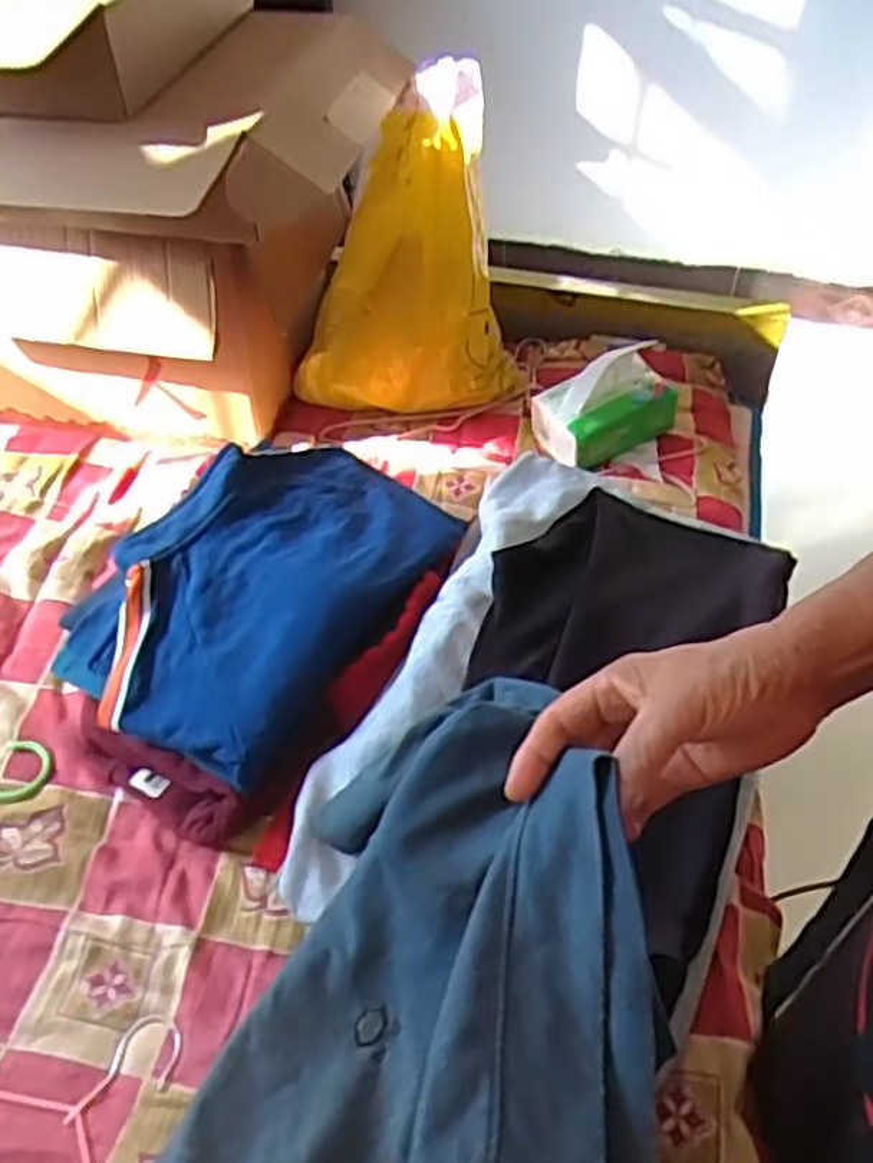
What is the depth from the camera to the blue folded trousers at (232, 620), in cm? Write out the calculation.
Edges: (359, 459), (128, 737)
Physical size across the view ≈ 32.3 cm
Size in the image = sqrt((359 - 128)^2 + (737 - 459)^2) = 361 px
Focal length ≈ 900 px
Distance from the camera = focal length * physical size / size in the image = 900 * 32.3 / 361 = 80.5 cm
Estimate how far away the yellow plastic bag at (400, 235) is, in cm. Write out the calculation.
Edges: (422, 68), (468, 408)
Physical size across the view ≈ 39.0 cm
Size in the image = sqrt((468 - 422)^2 + (408 - 68)^2) = 343 px
Distance from the camera = focal length * physical size / size in the image = 900 * 39.0 / 343 = 102.3 cm
